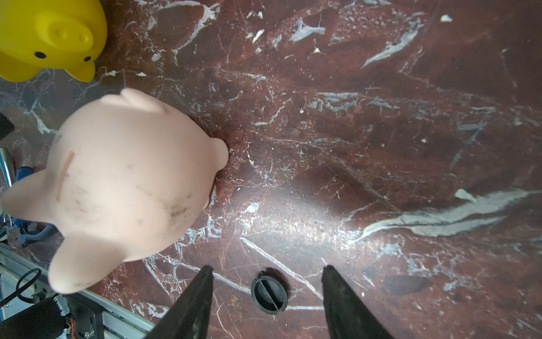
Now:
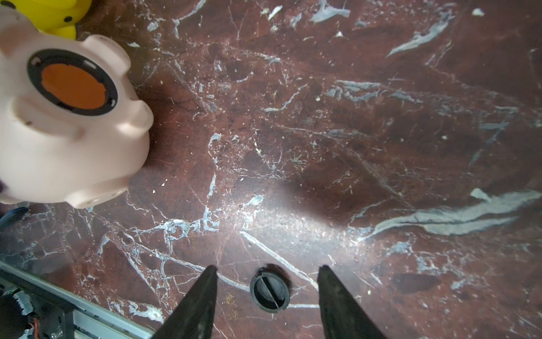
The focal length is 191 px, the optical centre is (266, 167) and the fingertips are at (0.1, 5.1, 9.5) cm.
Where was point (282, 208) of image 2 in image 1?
[276, 215]
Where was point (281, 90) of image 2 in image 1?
[268, 105]
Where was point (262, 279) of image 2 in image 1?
[262, 282]
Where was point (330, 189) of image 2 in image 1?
[319, 195]
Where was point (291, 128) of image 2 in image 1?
[279, 139]
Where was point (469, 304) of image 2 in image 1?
[464, 306]
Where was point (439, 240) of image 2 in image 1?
[428, 242]
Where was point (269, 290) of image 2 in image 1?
[268, 293]
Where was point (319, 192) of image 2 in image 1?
[308, 199]
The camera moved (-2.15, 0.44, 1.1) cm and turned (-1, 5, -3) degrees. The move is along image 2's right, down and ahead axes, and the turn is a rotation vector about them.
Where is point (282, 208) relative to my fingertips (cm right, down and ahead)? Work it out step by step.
In image 1: (276, 215)
Lens distortion: small
Without the rotation = (276, 215) rotated by (1, -5, 3) degrees = (257, 211)
Disparity in x = 257 - 282 = -25 px
Pixels from centre = 257 - 266 = -9 px
Depth = (focal length * move right - pixels from centre * move ahead) / disparity = (191 * (-2.15) - (-9) * 1.1) / (-25) = (-410.65 - (-9.9)) / (-25) = -400.75 / (-25) = 16.0 cm
Right of the camera = (x - centre x) * depth / focal length = (282 - 266) * 16.0 / 191 = 1.3 cm
Down from the camera = (y - centre y) * depth / focal length = (208 - 167) * 16.0 / 191 = 3.4 cm
Offset = (right, down, depth) - fingertips = (1.3, 3.4, 16.0) - (0.1, 5.1, 9.5) = (1.2, -1.7, 6.5) cm
Between the fingers? no
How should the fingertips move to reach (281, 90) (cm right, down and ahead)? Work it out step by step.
In image 1: (268, 105)
Lens distortion: small
Without the rotation = (268, 105) rotated by (1, -5, 3) degrees = (255, 101)
Disparity in x = 255 - 281 = -26 px
Pixels from centre = 255 - 266 = -11 px
Depth = (focal length * move right - pixels from centre * move ahead) / disparity = (191 * (-2.15) - (-11) * 1.1) / (-26) = (-410.65 - (-12.1)) / (-26) = -398.55 / (-26) = 15.3 cm
Right of the camera ≈ 1.2 cm
Down from the camera ≈ -5.7 cm
Offset = (right, down, depth) - fingertips = (1.2, -5.7, 15.3) - (0.1, 5.1, 9.5) = (1.1, -10.8, 5.8) cm
Between the fingers? no
